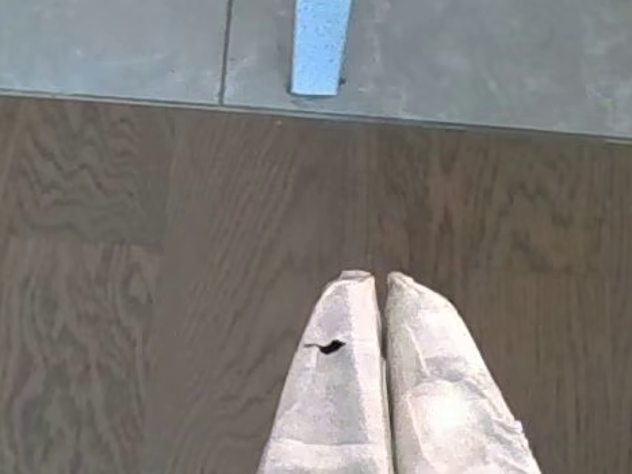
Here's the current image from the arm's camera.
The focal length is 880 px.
- What depth does the camera see the spot at pixel 167,134 at in cm? Use a full sentence.
- The image puts the spot at pixel 167,134 at a depth of 79.5 cm.
- The spot at pixel 225,453 and the spot at pixel 505,118: which is further from the camera? Use a full sentence.
- Of the spot at pixel 225,453 and the spot at pixel 505,118, the one with the larger depth is the spot at pixel 505,118.
- For this image, determine the depth of the spot at pixel 282,251. Answer in cm. Use a full sentence.
- The depth at the spot at pixel 282,251 is 76.5 cm.
